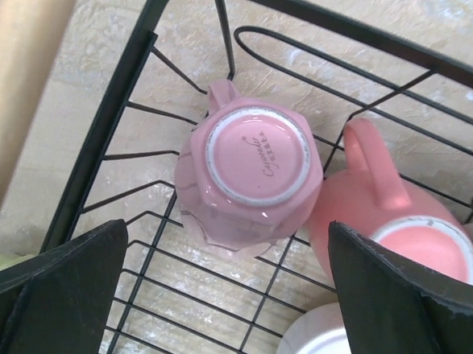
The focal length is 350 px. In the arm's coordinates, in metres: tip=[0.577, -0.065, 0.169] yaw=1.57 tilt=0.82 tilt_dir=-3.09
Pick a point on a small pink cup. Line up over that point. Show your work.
Small pink cup: at (249, 174)
Where the gripper would land: (228, 223)
Gap right in the picture ≈ 0.010 m
Gap up in the picture ≈ 0.022 m
Picture right, in the arm's axes = (cos(yaw), sin(yaw)) = (cos(1.57), sin(1.57)) = (0.001, 1.000)
Picture up, in the arm's axes = (-sin(yaw), cos(yaw)) = (-1.000, 0.001)
Move = gap right · picture right + gap up · picture up = 0.010 · (0.001, 1.000) + 0.022 · (-1.000, 0.001) = (-0.022, 0.010) m
New position = tip + move = (0.577, -0.065) + (-0.022, 0.010) = (0.555, -0.055) m
Distance to move = √((-0.022)² + 0.010²) = 0.024 m
Lined up already (within 0.02 m)? 0.024 ≥ 0.02, so no
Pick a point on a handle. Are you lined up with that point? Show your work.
Handle: at (367, 156)
Where the gripper would land: (228, 223)
Gap right in the picture ≈ 0.075 m
Gap up in the picture ≈ 0.032 m
Picture right, in the arm's axes = (cos(yaw), sin(yaw)) = (cos(1.57), sin(1.57)) = (0.001, 1.000)
Picture up, in the arm's axes = (-sin(yaw), cos(yaw)) = (-1.000, 0.001)
Move = gap right · picture right + gap up · picture up = 0.075 · (0.001, 1.000) + 0.032 · (-1.000, 0.001) = (-0.032, 0.075) m
New position = tip + move = (0.577, -0.065) + (-0.032, 0.075) = (0.545, 0.010) m
Distance to move = √((-0.032)² + 0.075²) = 0.082 m
Lined up (within 0.02 m)? 0.082 ≥ 0.02, so no
